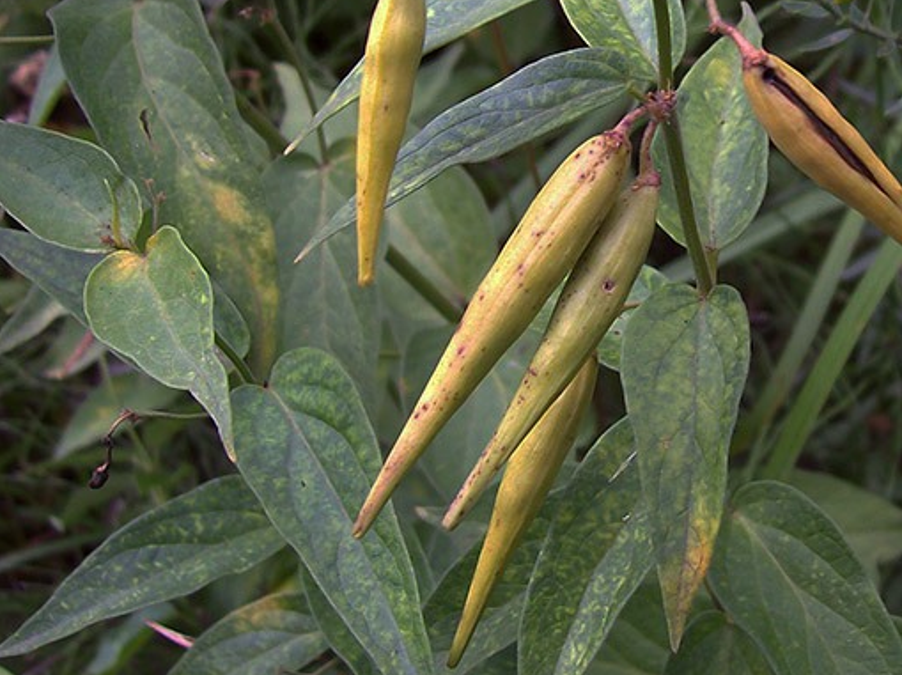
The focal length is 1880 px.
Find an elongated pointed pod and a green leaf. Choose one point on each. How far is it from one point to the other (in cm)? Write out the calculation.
Elongated pointed pod: pixel (509, 296), depth ≈ 22.4 cm
Green leaf: pixel (321, 511), depth ≈ 25.8 cm
Difference in the image plane ≈ 4.1 cm
Depth difference = 25.8 - 22.4 = 3.4 cm
Total distance = sqrt(difference in the image plane^2 + depth difference^2) = sqrt(4.1^2 + 3.4^2) = 5.3 cm
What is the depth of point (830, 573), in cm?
25.4
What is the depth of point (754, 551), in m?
0.261
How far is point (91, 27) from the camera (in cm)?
29.5
